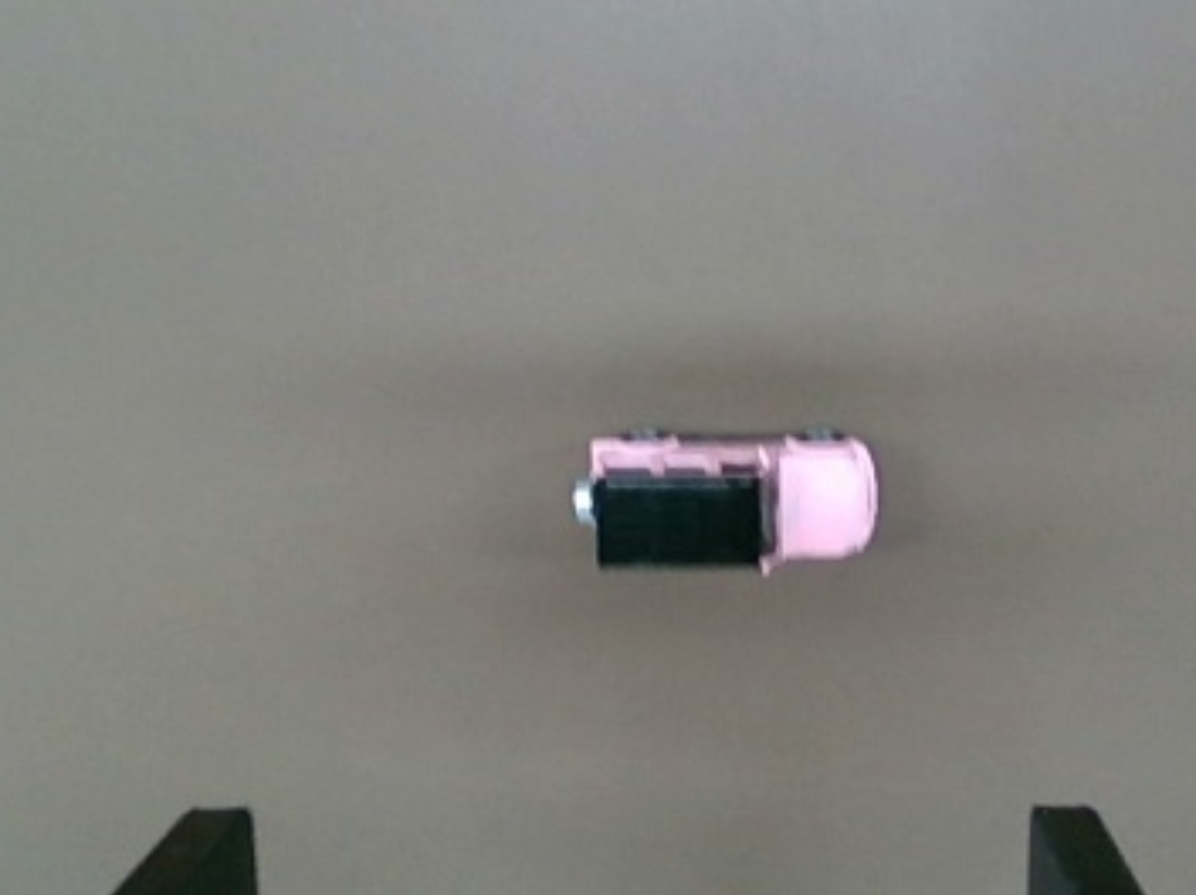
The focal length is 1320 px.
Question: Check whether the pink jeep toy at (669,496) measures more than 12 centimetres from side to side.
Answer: No

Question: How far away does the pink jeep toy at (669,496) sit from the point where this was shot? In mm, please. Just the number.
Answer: 557

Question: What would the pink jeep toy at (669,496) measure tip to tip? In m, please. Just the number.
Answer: 0.130

